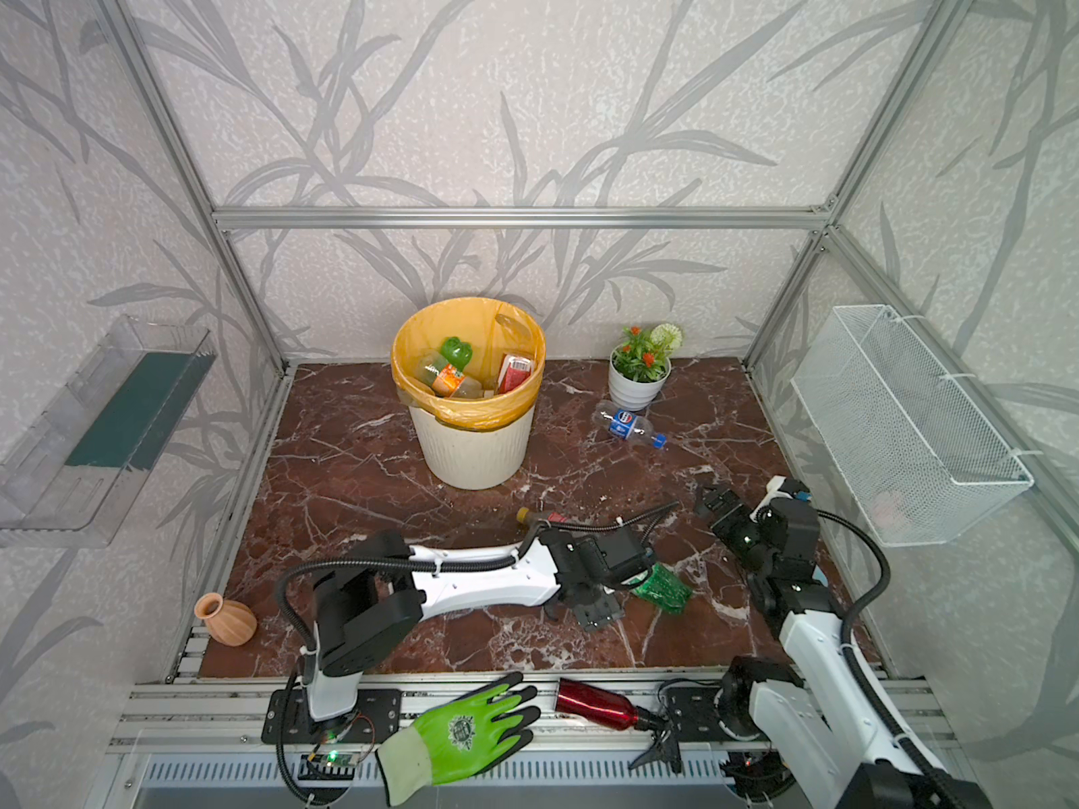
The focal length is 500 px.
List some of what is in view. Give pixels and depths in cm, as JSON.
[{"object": "white ribbed trash bin", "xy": [459, 458], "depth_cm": 90.4}, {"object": "green work glove", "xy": [483, 723], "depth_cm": 73.1}, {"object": "black clamp", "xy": [665, 747], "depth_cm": 71.0}, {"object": "red spray bottle", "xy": [578, 699], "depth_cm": 72.8}, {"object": "potted artificial plant", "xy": [640, 366], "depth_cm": 103.6}]
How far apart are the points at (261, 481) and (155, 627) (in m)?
0.303
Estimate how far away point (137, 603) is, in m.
0.792
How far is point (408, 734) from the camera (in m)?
0.721
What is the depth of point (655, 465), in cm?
104.7
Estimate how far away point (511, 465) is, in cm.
103.2
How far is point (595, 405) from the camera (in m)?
1.091
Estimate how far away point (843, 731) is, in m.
0.472
